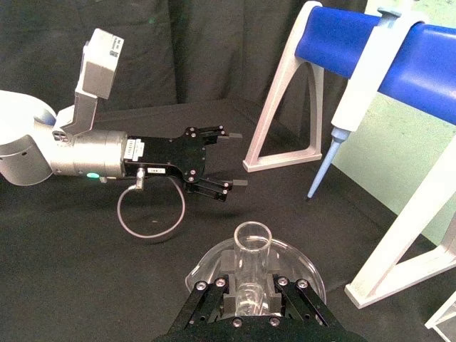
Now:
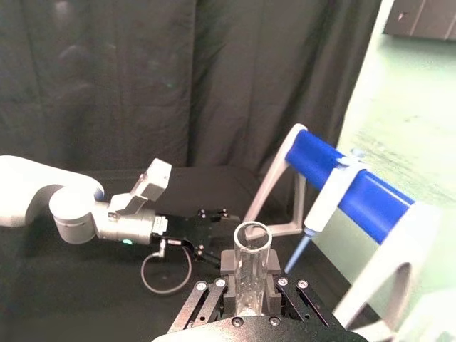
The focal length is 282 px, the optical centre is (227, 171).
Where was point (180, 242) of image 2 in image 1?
[164, 170]
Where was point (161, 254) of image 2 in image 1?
[139, 186]
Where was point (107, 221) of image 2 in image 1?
[56, 147]
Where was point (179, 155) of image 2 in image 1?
[166, 90]
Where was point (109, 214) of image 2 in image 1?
[55, 135]
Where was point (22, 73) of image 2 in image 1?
out of view
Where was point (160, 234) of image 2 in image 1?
[135, 159]
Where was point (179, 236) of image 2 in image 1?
[161, 161]
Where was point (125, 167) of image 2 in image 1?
[105, 109]
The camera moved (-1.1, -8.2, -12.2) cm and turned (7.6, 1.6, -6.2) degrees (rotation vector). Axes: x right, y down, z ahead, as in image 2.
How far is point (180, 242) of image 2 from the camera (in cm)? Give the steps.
In image 1: (164, 170)
Lens distortion: small
Corrected for the turn = (164, 170) rotated by (-7.6, -1.6, 6.2) degrees = (154, 200)
Shift in y = 200 - 242 = -42 px
Pixels from centre = 200 - 171 = 29 px
Depth = (focal length * move down - pixels from centre * move ahead) / shift = (282 * (-8.2) - 29 * (-12.2)) / (-42) = (-2312.4 - (-353.8)) / (-42) = -1958.6 / (-42) = 46.6 cm
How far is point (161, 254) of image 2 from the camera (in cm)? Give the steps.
In image 1: (139, 186)
Lens distortion: small
Corrected for the turn = (139, 186) rotated by (-7.6, -1.6, 6.2) degrees = (126, 214)
Shift in y = 214 - 254 = -40 px
Pixels from centre = 214 - 171 = 43 px
Depth = (focal length * move down - pixels from centre * move ahead) / shift = (282 * (-8.2) - 43 * (-12.2)) / (-40) = (-2312.4 - (-524.6)) / (-40) = -1787.8 / (-40) = 44.7 cm
